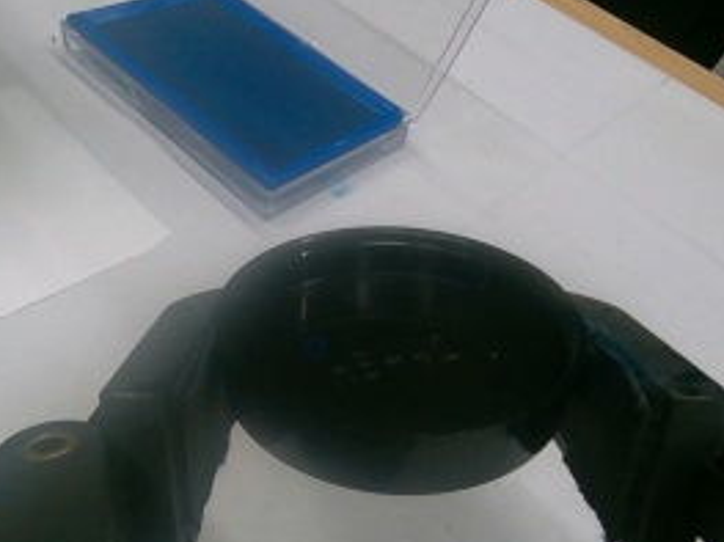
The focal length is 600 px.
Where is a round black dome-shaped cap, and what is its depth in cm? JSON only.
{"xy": [400, 334], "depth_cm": 11.1}
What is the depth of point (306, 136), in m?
0.244
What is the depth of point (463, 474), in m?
0.080
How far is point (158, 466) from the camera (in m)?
0.071
